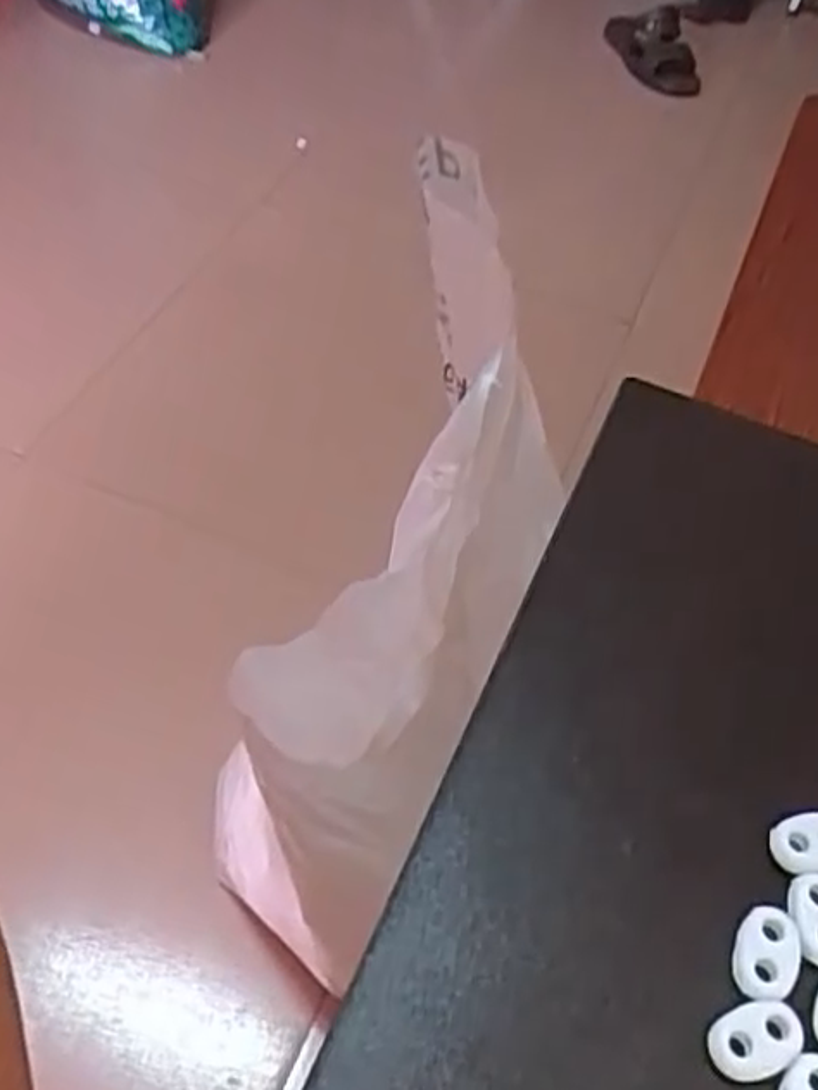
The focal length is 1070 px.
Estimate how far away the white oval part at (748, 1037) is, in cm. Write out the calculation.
Endpoints: (705, 1042), (804, 1042)
Physical size ≈ 2.3 cm
Apparent size = 804 - 705 = 99 px
Distance from the camera = focal length × physical size / apparent size = 1070 × 2.3 / 99 = 24.9 cm
